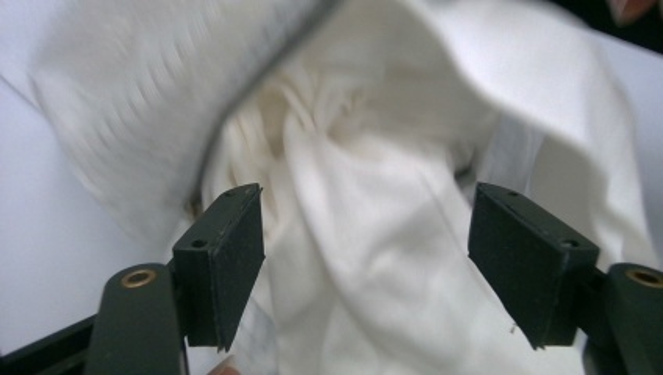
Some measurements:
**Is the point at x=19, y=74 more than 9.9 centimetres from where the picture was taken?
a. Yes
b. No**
a.

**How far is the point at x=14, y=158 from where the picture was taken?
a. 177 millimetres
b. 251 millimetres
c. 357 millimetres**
a.

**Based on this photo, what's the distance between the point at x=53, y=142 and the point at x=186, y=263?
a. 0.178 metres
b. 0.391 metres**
a.

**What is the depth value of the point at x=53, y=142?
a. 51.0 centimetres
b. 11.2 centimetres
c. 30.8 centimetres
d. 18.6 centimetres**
d.

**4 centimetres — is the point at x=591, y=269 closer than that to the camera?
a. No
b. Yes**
a.

